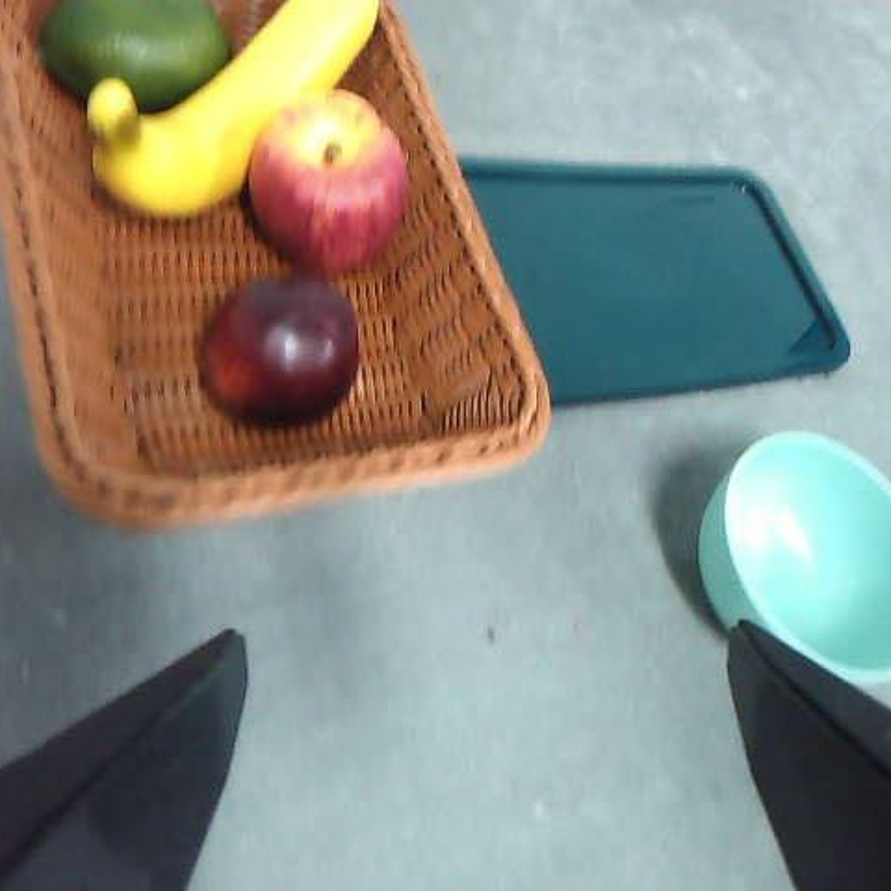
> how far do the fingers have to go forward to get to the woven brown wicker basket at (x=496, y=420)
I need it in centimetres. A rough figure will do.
24 cm
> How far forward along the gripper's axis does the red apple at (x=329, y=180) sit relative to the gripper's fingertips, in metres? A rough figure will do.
0.27 m
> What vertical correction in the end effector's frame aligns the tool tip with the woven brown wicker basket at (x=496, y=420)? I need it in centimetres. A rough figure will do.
5 cm down
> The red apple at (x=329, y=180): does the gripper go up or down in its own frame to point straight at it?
up
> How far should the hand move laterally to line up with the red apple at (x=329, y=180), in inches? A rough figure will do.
3 in left
